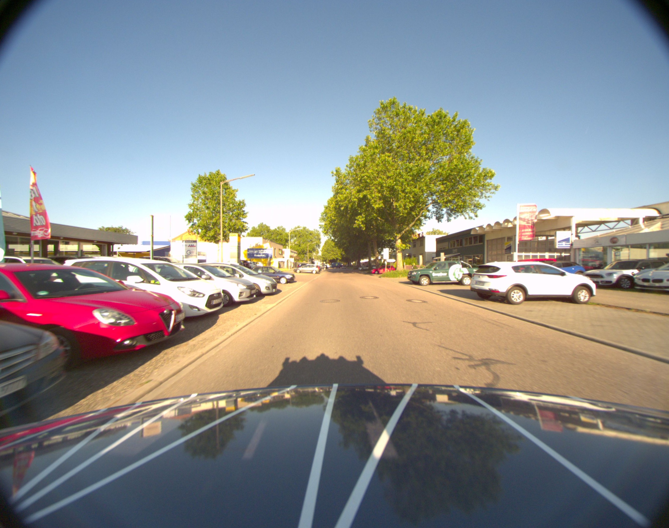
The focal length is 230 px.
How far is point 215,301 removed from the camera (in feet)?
21.3

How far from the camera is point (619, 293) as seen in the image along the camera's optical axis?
41.0ft

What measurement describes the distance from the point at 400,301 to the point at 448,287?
8.79 metres

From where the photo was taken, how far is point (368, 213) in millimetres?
25787

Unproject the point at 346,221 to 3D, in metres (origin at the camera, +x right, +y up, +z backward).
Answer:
(1.67, 6.91, -35.93)

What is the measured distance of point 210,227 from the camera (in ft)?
112

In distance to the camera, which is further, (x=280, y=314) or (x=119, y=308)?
(x=280, y=314)

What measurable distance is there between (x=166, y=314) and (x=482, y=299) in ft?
37.7

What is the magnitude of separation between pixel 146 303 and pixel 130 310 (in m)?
0.60

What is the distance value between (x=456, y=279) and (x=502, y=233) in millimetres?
16354

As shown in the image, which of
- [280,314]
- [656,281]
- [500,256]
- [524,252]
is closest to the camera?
[280,314]

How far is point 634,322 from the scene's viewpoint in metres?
7.08

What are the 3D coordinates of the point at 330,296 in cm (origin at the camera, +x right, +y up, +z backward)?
(-27, -152, -1186)

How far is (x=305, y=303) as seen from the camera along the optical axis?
1018 cm

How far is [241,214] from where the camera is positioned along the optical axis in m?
35.2

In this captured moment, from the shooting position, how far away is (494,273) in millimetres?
9405

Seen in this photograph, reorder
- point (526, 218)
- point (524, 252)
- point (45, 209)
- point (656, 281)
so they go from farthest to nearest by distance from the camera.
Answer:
point (524, 252)
point (526, 218)
point (656, 281)
point (45, 209)

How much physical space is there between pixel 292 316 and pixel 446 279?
13.4 m

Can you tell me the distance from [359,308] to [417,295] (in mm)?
5630

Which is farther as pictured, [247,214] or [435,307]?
[247,214]

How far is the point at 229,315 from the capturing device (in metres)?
7.49

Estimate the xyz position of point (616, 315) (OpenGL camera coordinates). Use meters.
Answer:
(9.62, -1.67, -8.05)

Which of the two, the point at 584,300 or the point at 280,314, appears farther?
the point at 584,300
